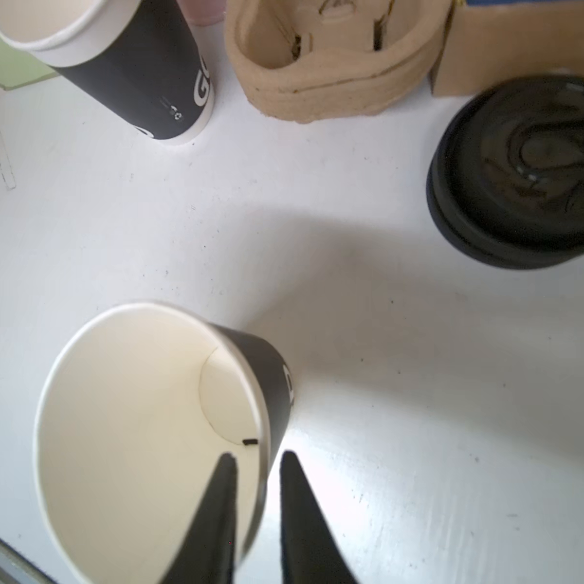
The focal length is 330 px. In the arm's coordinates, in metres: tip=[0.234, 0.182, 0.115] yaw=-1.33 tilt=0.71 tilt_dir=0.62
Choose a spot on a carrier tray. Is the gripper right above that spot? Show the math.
Carrier tray: at (330, 66)
Going straight down, the gripper lands at: (309, 407)
Error right in the image ≈ 0.025 m
Error up in the image ≈ 0.147 m
Image right, in the arm's axes = (cos(yaw), sin(yaw)) = (cos(-1.33), sin(-1.33)) = (0.238, -0.971)
Image up, in the arm's axes = (-sin(yaw), cos(yaw)) = (0.971, 0.238)
Move = error right × image right + error up × image up = 0.025 × (0.238, -0.971) + 0.147 × (0.971, 0.238) = (0.149, 0.011) m
Target = tip + move = (0.234, 0.182) + (0.149, 0.011) = (0.383, 0.193) m
Length of the move = √(0.149² + 0.011²) = 0.149 m
Lined up (within 0.02 m)? 0.149 ≥ 0.02, so no
